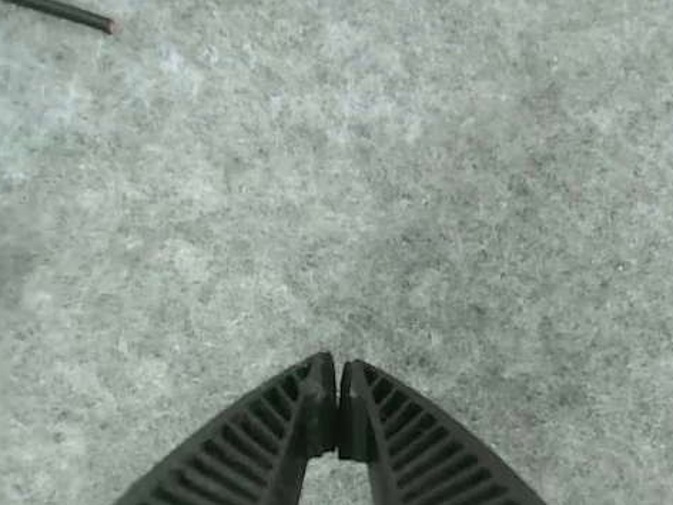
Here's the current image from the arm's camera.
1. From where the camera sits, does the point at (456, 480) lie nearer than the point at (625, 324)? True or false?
true
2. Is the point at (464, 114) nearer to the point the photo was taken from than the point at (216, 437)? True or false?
false
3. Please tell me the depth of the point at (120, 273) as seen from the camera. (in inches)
It's 6.4 inches away.
